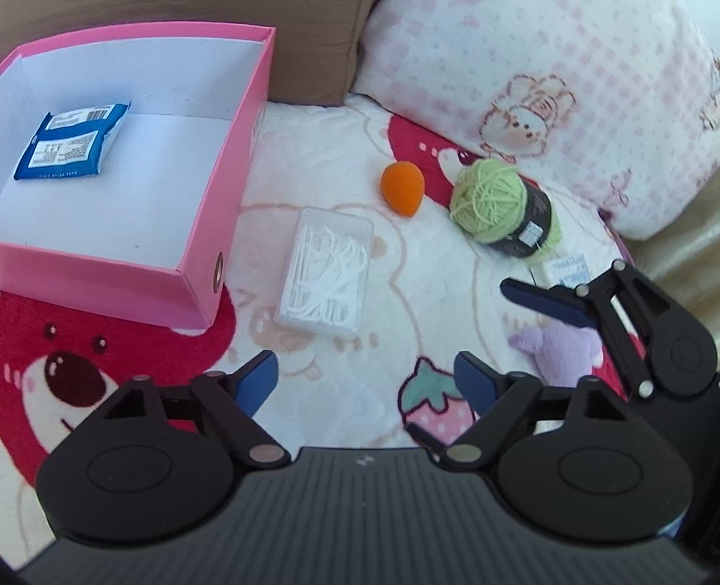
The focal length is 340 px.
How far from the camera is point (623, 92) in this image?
0.27 m

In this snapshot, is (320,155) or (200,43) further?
(320,155)

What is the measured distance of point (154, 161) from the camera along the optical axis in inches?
9.48

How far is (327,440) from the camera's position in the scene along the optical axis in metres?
0.21

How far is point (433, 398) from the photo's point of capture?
24.3 cm

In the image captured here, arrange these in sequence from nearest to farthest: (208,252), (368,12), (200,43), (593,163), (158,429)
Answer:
(158,429) → (208,252) → (200,43) → (368,12) → (593,163)

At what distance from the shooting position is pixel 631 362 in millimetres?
111

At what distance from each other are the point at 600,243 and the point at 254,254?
457 millimetres

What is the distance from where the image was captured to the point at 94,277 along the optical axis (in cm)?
11.8

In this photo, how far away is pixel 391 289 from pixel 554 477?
0.734ft

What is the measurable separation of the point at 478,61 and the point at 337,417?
0.35m

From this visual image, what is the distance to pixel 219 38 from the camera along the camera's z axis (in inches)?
7.62

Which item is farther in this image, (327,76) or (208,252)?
(327,76)

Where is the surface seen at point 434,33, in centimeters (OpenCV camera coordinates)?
(6.9, -23.6, 25.7)

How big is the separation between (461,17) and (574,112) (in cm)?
18.2

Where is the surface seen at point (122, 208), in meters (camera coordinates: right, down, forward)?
(-0.196, -0.056, 0.218)

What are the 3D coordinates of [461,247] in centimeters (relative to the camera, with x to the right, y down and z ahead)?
(9.4, -2.8, 30.8)

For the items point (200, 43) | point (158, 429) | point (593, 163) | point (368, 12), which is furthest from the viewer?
point (593, 163)

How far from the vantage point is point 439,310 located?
275 mm

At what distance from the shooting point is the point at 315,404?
21.7cm

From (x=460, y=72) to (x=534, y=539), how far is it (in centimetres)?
36.5

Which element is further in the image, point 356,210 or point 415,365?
point 356,210

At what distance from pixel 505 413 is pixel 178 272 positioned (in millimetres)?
119
